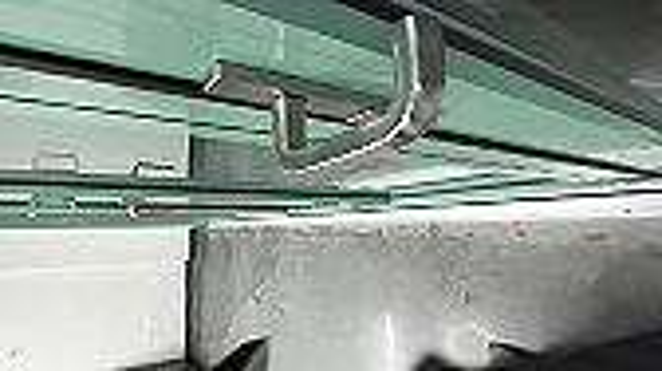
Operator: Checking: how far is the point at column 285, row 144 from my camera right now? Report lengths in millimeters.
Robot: 235
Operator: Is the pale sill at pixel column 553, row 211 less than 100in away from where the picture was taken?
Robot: Yes
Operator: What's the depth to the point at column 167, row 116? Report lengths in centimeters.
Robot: 28.5
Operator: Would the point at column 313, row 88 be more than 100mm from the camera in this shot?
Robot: Yes
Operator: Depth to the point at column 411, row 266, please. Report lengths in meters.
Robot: 1.585
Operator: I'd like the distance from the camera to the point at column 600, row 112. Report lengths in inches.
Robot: 14.4
